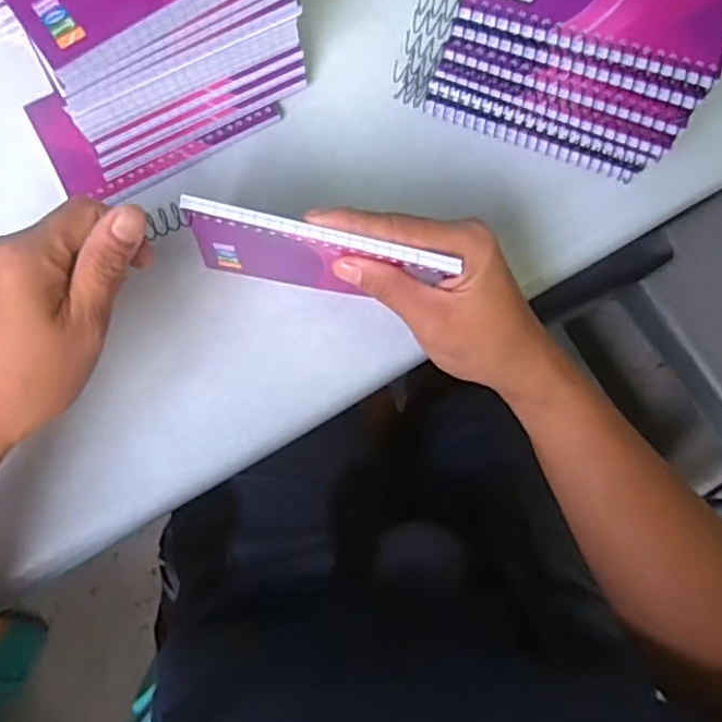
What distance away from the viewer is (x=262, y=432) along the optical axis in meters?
0.358

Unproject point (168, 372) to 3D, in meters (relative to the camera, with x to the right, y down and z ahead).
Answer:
(-0.106, 0.005, 0.352)

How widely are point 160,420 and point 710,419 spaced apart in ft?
2.399

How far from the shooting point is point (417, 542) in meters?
0.457

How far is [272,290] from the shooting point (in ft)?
1.187

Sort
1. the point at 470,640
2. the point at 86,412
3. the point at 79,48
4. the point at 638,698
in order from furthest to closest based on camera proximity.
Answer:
the point at 470,640 → the point at 86,412 → the point at 638,698 → the point at 79,48

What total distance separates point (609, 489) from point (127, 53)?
313mm

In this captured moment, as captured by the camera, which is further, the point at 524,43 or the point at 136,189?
the point at 136,189

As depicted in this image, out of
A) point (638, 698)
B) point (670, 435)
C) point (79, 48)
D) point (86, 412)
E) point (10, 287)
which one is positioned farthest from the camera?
point (670, 435)

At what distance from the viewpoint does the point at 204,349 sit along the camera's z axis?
1.166 ft

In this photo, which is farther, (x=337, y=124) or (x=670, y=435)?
(x=670, y=435)

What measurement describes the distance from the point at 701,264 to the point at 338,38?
1.977ft

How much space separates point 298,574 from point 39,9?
0.359m

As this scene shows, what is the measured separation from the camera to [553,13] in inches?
12.15

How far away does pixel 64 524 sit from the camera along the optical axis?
13.58 inches

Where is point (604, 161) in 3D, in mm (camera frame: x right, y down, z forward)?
(140, -117, 371)

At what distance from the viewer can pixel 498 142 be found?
0.373 meters

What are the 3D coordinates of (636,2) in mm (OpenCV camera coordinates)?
(136, -179, 311)

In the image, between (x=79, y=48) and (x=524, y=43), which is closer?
(x=79, y=48)

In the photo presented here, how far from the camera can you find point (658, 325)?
0.818 m

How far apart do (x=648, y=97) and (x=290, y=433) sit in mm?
257

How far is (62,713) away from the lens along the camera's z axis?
3.573 feet
